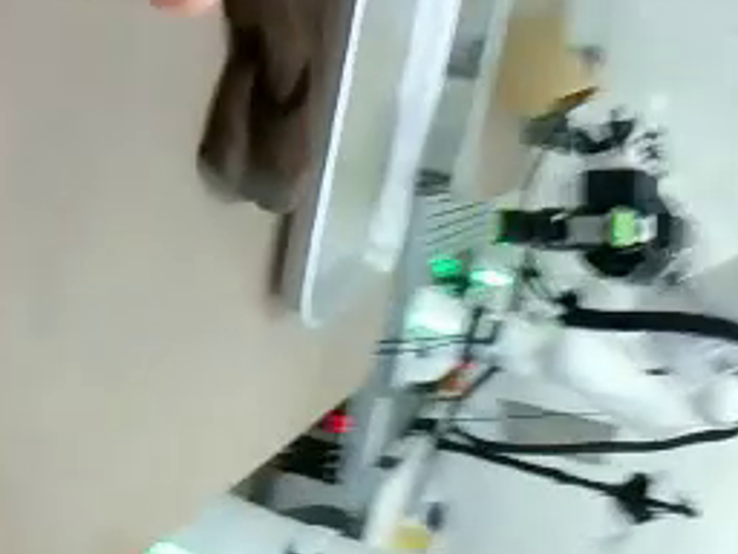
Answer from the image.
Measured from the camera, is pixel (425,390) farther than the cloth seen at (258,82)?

yep

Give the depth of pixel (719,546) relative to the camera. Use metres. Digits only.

4.13

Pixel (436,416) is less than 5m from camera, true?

yep

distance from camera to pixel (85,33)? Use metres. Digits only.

0.42

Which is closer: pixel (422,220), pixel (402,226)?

pixel (402,226)

